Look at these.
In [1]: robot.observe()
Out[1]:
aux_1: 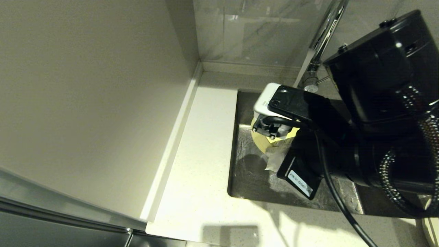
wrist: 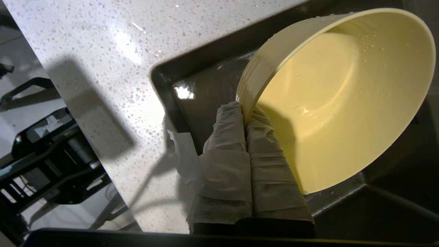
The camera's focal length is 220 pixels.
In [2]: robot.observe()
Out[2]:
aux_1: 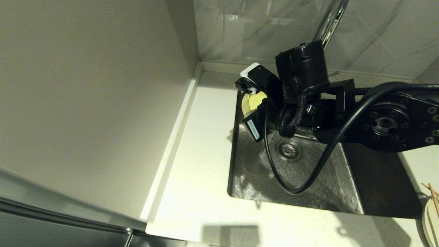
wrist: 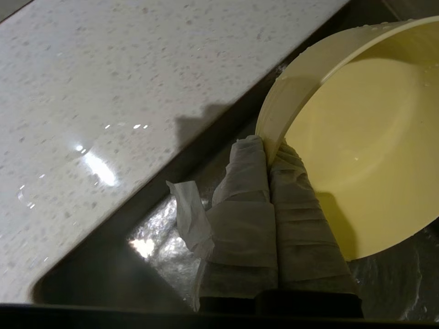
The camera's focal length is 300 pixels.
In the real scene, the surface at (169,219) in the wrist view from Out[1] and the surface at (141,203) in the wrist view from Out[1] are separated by 4.1 cm, point to point.
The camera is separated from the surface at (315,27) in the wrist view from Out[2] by 24.8 cm.
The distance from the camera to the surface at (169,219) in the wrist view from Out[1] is 27.9 cm.
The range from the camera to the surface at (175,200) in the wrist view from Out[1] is 28.0 cm.
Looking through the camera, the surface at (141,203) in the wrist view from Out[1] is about 27.2 cm away.
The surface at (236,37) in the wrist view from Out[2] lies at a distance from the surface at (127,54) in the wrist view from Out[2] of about 8.5 cm.
